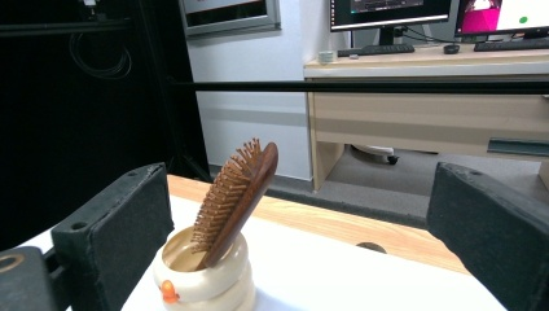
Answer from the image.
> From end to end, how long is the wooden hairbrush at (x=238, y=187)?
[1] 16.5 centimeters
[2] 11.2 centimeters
2
